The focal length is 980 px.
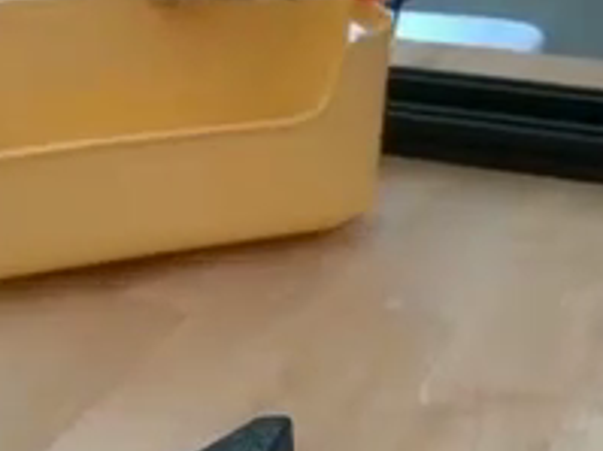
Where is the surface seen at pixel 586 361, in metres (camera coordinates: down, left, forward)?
(0.045, -0.095, 0.315)

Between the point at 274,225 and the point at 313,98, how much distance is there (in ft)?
0.34

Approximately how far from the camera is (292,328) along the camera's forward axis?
1.142ft

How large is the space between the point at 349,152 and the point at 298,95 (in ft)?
0.34

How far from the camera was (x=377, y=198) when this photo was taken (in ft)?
1.44

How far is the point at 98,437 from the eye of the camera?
0.30 m

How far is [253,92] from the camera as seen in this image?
474mm

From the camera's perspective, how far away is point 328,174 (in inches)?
14.74

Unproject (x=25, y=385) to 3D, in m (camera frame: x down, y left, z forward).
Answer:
(0.052, 0.087, 0.332)

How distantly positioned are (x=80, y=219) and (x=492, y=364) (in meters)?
0.15

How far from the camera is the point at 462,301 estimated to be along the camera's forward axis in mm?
355

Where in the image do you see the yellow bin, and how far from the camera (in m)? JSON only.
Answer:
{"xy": [101, 113], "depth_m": 0.465}

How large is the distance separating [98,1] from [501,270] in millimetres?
213

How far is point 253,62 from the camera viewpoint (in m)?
0.47

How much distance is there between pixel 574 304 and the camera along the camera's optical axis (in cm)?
34.7
